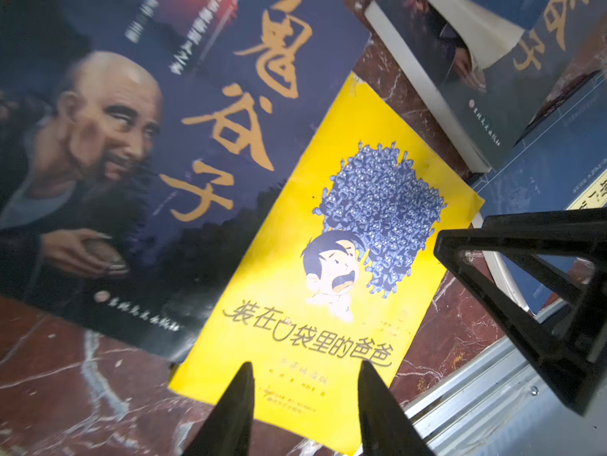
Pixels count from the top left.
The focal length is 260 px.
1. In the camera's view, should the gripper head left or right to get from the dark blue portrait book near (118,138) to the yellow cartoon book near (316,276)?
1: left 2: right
2
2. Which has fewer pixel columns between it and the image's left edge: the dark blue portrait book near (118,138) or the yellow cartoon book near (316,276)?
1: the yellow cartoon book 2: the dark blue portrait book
2
